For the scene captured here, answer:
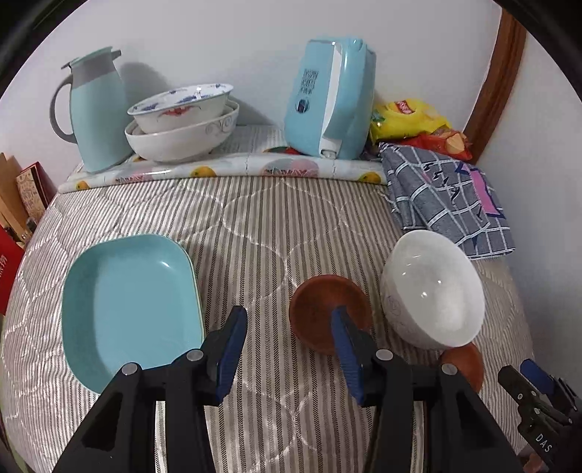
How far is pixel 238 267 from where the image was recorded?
0.745 feet

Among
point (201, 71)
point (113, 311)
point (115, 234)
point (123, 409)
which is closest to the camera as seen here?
point (123, 409)

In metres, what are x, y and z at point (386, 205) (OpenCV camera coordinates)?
(0.141, -0.048, 0.317)

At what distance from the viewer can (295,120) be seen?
33.1cm

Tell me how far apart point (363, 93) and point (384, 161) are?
0.110 m

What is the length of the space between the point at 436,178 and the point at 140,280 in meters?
0.412

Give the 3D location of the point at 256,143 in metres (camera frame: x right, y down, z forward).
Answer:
(-0.062, -0.170, 0.385)

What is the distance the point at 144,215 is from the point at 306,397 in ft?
0.934

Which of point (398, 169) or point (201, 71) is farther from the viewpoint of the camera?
point (201, 71)

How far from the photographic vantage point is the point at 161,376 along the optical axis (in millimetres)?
61

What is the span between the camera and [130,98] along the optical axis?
32.8cm

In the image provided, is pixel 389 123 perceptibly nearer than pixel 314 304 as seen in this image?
No

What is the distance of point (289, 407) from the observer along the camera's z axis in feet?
0.487

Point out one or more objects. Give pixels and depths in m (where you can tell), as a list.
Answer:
- blue kettle (330, 101)
- fruit-print mat (226, 169): 0.302 m
- pale blue jug (93, 112)
- striped quilt (256, 227): 0.263 m
- white bowl (433, 289): 0.216 m
- turquoise square plate (126, 304): 0.169 m

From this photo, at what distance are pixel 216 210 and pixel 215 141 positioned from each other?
0.370 ft

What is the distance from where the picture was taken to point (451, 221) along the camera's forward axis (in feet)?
0.756

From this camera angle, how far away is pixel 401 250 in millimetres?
196

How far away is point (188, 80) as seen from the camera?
1.119 feet
